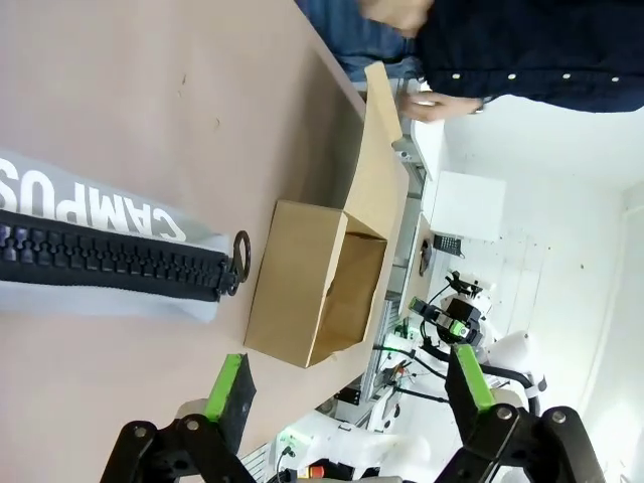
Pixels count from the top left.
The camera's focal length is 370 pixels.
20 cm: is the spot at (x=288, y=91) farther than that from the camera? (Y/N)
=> Y.
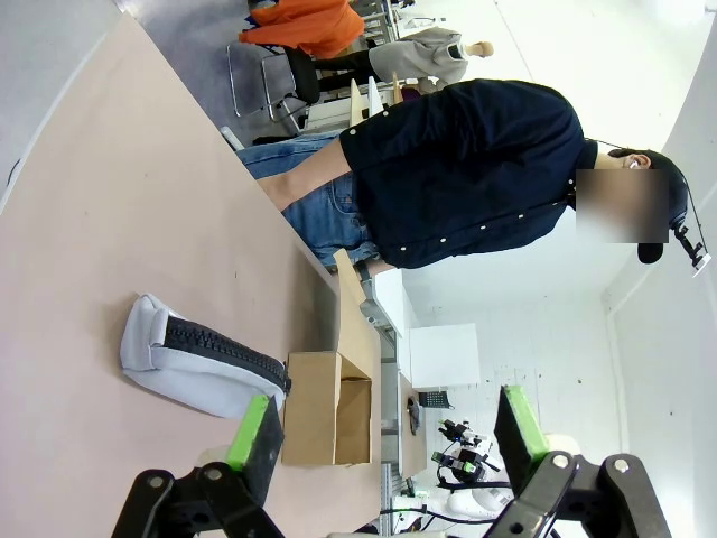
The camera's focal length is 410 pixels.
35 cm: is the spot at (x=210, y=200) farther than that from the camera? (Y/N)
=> Y.
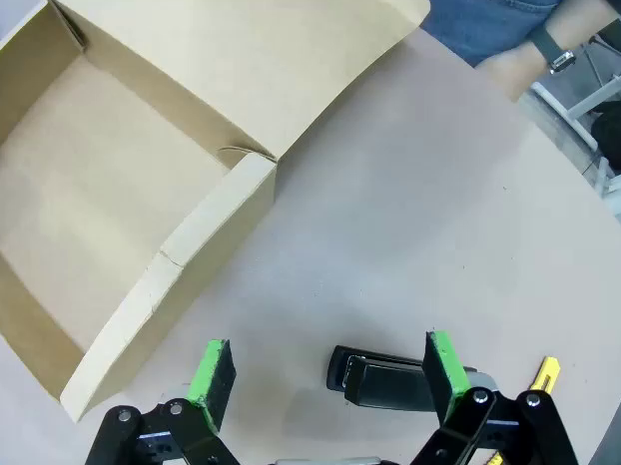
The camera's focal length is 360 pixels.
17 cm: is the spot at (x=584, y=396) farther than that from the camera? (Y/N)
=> Y.
